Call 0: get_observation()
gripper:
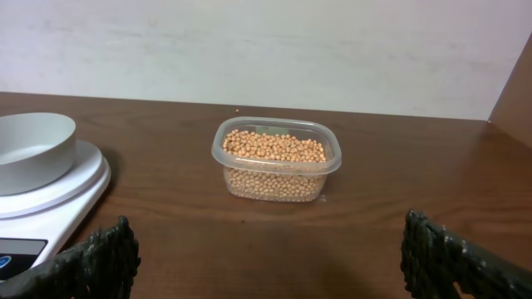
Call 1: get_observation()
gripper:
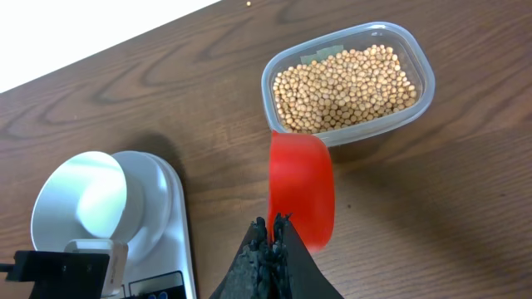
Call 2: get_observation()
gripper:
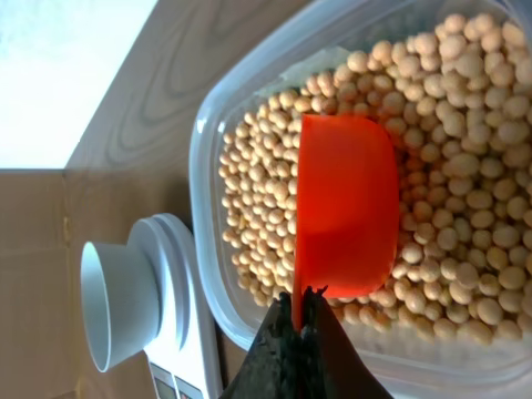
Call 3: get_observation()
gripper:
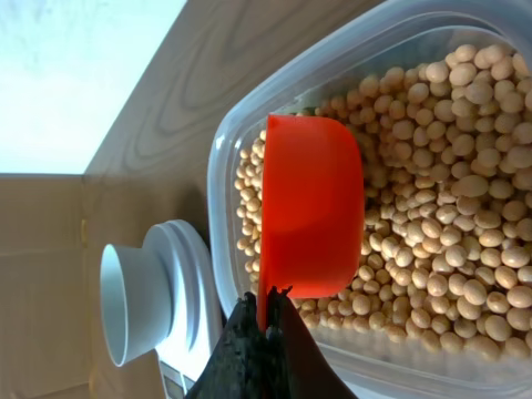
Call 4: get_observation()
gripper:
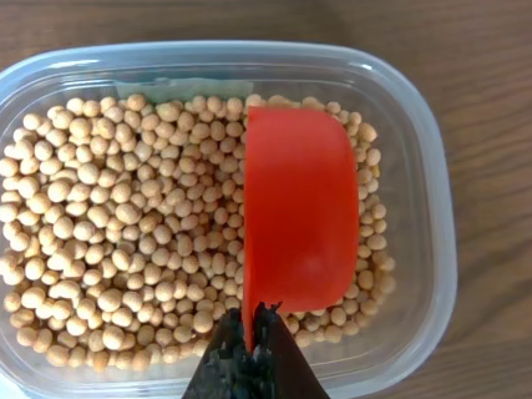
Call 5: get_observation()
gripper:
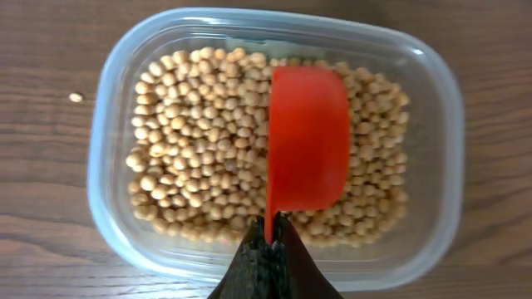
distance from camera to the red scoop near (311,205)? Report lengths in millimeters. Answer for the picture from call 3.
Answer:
The red scoop near (311,205) lies at roughly 108 millimeters from the camera.
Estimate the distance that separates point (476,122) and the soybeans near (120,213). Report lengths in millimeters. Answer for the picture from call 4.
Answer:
A straight line from point (476,122) to the soybeans near (120,213) would be 194 millimeters long.
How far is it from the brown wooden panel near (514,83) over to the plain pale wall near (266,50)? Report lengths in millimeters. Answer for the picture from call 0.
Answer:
Measured point to point, the brown wooden panel near (514,83) and the plain pale wall near (266,50) are 558 millimeters apart.
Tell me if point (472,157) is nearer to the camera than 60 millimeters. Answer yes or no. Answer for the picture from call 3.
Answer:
no
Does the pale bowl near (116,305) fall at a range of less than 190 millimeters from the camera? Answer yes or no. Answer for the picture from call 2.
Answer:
no
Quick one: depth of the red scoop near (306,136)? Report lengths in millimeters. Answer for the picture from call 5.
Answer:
As far as I can tell, the red scoop near (306,136) is 96 millimeters from the camera.
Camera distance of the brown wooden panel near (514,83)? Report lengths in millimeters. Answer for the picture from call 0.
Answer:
Looking through the camera, the brown wooden panel near (514,83) is about 596 millimeters away.
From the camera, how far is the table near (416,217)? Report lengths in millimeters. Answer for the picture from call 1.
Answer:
Measured from the camera, the table near (416,217) is 273 millimeters away.
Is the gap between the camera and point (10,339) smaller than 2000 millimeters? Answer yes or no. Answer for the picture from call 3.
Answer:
yes
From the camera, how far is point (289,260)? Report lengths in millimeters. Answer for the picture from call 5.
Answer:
Point (289,260) lies at roughly 67 millimeters from the camera.
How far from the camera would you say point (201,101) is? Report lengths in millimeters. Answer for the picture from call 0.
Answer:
Along the camera's viewing axis, point (201,101) is 612 millimeters out.
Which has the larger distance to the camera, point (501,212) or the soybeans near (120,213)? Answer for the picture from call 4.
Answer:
Of point (501,212) and the soybeans near (120,213), the more remote from the camera is point (501,212).
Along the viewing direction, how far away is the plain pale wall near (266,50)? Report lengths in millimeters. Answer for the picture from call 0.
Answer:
Seen from the camera, the plain pale wall near (266,50) lies at a depth of 560 millimeters.
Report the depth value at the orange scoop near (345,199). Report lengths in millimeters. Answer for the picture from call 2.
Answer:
In camera coordinates, the orange scoop near (345,199) has a depth of 103 millimeters.
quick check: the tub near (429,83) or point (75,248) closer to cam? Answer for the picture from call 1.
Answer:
Of the tub near (429,83) and point (75,248), the camera is closer to point (75,248).
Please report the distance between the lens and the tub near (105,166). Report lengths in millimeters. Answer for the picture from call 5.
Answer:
As far as I can tell, the tub near (105,166) is 110 millimeters from the camera.
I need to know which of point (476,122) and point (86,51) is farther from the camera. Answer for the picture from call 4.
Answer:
Comparing point (86,51) and point (476,122), the more distant object is point (476,122).
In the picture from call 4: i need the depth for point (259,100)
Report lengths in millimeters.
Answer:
The camera sees point (259,100) at a depth of 149 millimeters.
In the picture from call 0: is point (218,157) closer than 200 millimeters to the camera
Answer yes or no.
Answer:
no
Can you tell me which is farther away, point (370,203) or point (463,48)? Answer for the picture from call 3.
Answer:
Looking at point (370,203) and point (463,48), the one further back is point (370,203).
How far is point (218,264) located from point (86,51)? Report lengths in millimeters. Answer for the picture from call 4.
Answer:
The direct distance between point (218,264) and point (86,51) works out to 82 millimeters.
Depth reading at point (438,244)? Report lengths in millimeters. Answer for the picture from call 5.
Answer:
Point (438,244) has a depth from the camera of 117 millimeters.
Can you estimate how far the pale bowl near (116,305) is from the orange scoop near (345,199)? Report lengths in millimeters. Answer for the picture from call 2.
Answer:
The 3D distance between the orange scoop near (345,199) and the pale bowl near (116,305) comes to 261 millimeters.
